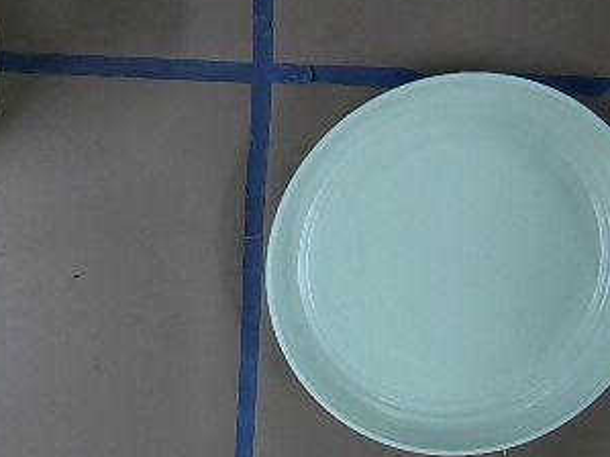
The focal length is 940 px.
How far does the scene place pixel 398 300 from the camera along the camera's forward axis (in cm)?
50.3

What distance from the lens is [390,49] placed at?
48.6 cm

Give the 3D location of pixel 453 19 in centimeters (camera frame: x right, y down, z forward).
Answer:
(7.5, -10.5, 48.4)

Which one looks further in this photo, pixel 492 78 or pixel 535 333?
pixel 535 333

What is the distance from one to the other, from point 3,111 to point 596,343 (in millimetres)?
335

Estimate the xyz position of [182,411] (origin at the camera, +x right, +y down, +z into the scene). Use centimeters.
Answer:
(-6.8, 10.2, 52.1)

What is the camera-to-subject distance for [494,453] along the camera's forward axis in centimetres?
53.3

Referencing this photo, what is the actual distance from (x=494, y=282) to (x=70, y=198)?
229mm

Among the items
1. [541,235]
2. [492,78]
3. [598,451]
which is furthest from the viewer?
[598,451]

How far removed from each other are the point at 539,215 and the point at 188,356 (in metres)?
0.202

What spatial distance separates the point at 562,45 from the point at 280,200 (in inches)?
6.42

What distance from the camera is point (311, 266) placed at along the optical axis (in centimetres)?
49.3

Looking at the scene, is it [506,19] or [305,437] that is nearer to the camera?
[506,19]

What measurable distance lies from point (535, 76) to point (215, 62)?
16.4 cm

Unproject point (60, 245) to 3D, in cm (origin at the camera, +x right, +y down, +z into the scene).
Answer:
(-13.0, 0.9, 49.9)

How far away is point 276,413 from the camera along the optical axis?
20.59 inches

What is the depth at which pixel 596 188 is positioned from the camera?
491mm

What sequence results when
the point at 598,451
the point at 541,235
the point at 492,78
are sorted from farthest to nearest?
1. the point at 598,451
2. the point at 541,235
3. the point at 492,78

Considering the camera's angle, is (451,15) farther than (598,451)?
No

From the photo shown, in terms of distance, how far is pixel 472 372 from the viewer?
0.513 m

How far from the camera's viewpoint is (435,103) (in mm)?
473

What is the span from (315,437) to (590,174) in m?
0.206

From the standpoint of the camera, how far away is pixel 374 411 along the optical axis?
1.673 ft
